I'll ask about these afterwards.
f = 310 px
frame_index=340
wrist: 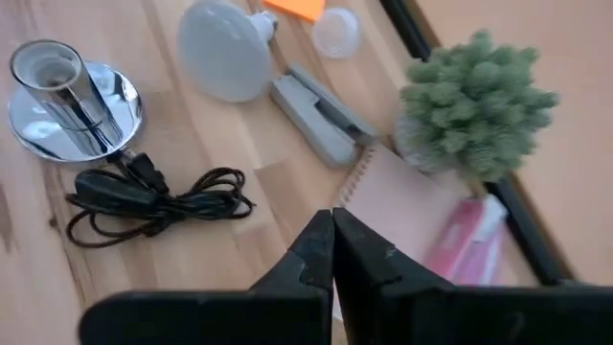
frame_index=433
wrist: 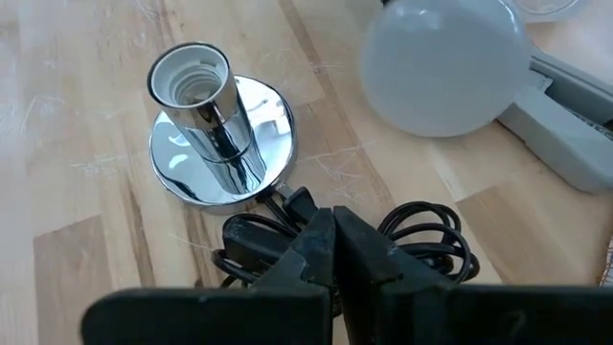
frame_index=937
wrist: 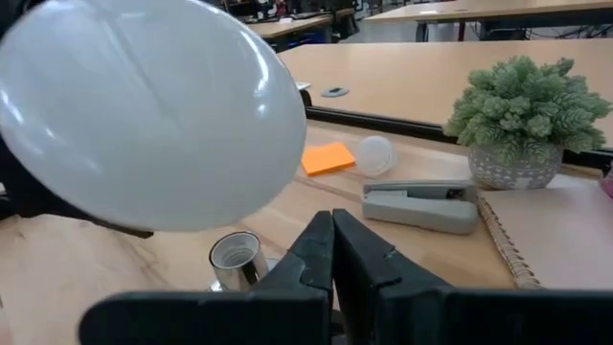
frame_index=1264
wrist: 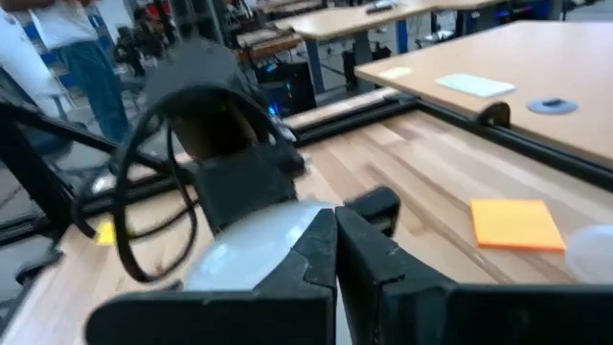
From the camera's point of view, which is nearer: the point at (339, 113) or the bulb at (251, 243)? the bulb at (251, 243)
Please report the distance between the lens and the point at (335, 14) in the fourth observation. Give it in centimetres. 249.3 centimetres
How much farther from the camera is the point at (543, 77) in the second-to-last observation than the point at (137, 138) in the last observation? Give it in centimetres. 14.1 centimetres
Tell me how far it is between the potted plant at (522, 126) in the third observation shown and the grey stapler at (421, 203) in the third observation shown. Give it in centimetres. 12.3 centimetres
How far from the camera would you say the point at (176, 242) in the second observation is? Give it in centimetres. 19.7 centimetres
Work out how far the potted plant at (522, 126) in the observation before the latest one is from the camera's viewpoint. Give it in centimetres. 30.5 centimetres
